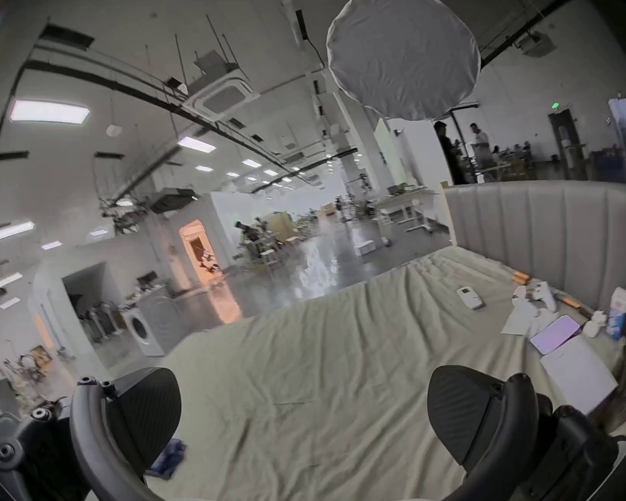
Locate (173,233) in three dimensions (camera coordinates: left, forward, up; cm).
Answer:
(536.9, 737.8, 72.5)

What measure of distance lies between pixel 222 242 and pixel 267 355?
7195 mm

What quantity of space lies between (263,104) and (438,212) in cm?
656.9

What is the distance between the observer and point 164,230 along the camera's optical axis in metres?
7.185

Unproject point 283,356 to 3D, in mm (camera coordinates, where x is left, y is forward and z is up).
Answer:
(114, 792, -416)

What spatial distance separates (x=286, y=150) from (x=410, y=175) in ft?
19.537

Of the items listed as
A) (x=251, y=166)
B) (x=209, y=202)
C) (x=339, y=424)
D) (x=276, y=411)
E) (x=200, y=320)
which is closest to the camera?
(x=339, y=424)

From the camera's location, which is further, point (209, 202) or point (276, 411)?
point (209, 202)

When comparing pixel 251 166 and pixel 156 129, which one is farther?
pixel 251 166

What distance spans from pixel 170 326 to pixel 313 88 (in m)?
7.094

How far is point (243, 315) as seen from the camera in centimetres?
297.4

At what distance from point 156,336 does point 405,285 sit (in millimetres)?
2875

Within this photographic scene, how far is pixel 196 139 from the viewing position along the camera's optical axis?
12.993 feet

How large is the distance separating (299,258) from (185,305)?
11.149 feet

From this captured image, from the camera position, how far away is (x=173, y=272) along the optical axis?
7.029 metres

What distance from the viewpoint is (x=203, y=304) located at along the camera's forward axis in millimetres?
4458

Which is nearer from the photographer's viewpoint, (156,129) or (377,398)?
(377,398)

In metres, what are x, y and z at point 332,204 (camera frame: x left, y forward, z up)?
(-0.709, 7.896, 1.667)

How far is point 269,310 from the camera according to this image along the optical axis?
9.150ft

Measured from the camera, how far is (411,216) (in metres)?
4.836

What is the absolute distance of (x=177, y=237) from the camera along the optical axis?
735.5 centimetres

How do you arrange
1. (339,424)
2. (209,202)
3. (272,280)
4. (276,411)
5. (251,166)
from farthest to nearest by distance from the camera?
1. (251,166)
2. (209,202)
3. (272,280)
4. (276,411)
5. (339,424)

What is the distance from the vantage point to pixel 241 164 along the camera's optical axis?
25.664 feet
